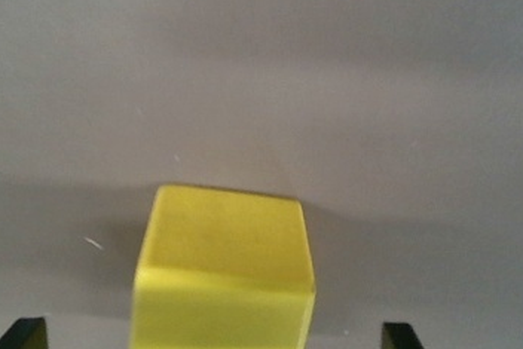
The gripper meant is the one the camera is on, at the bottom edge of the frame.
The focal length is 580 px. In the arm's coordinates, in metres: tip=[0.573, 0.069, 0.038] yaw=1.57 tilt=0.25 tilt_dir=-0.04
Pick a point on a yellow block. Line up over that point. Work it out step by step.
Yellow block: at (220, 299)
Spot straight below the gripper: (219, 337)
Gap right in the image ≈ 0.000 m
Gap up in the image ≈ 0.016 m
Image right, in the arm's axes = (cos(yaw), sin(yaw)) = (cos(1.57), sin(1.57)) = (0.001, 1.000)
Image up, in the arm's axes = (-sin(yaw), cos(yaw)) = (-1.000, 0.001)
Move = gap right × image right + gap up × image up = 0.000 × (0.001, 1.000) + 0.016 × (-1.000, 0.001) = (-0.016, 0.000) m
Goal = tip + move = (0.573, 0.069) + (-0.016, 0.000) = (0.557, 0.069) m
Length of the move = √((-0.016)² + 0.000²) = 0.016 m
Already lined up (within 0.02 m)? 0.016 < 0.02, so yes
